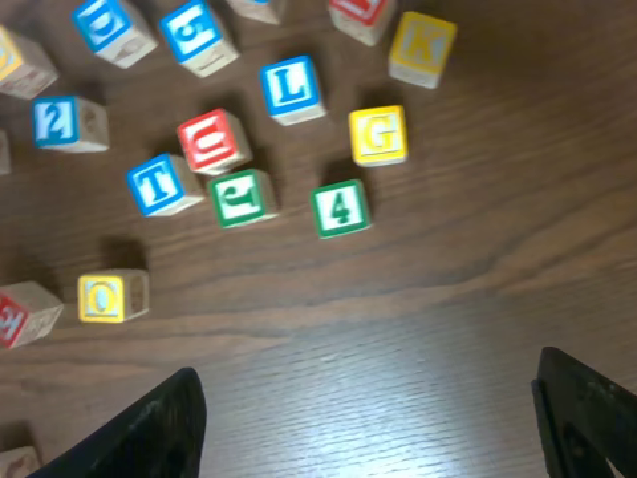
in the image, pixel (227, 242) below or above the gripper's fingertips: above
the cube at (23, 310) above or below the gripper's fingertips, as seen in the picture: above
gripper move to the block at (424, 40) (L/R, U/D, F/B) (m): right 0.04, up 0.07, forward 0.20
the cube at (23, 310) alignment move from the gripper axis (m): left 0.22, down 0.09
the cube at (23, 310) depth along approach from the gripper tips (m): 0.16
